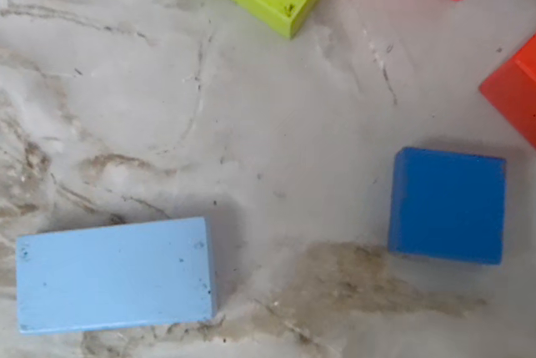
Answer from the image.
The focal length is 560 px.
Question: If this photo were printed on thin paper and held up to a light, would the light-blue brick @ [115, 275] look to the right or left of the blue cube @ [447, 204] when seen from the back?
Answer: Right

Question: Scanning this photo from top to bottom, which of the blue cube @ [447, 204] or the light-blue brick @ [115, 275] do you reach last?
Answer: The light-blue brick

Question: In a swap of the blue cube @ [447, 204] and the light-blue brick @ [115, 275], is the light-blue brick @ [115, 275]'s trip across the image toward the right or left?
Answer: Right

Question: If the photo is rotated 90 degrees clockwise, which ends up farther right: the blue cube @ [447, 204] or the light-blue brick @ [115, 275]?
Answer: The blue cube

